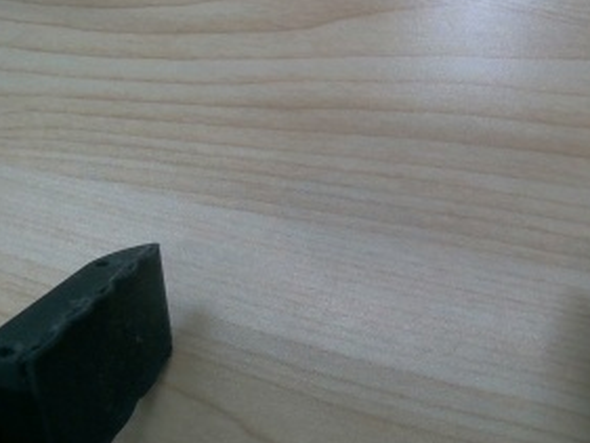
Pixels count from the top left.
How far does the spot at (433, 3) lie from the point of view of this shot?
About 142 mm.
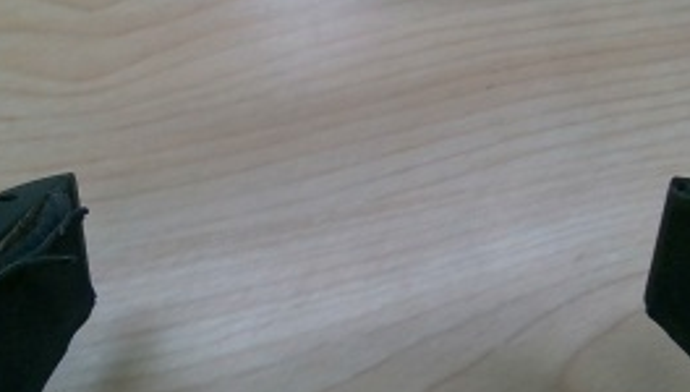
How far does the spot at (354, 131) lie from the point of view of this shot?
About 139 mm.
